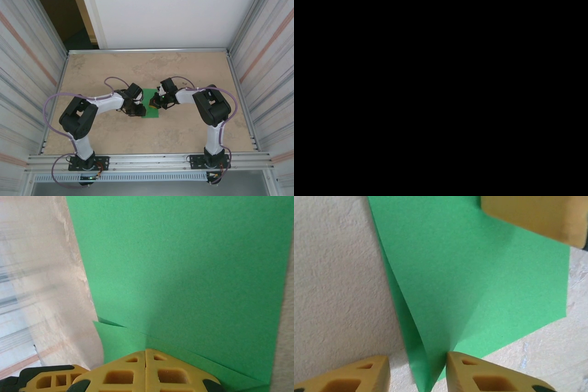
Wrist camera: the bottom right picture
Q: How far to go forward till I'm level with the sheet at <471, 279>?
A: 1.8 centimetres
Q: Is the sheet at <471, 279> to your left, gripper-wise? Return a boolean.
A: False
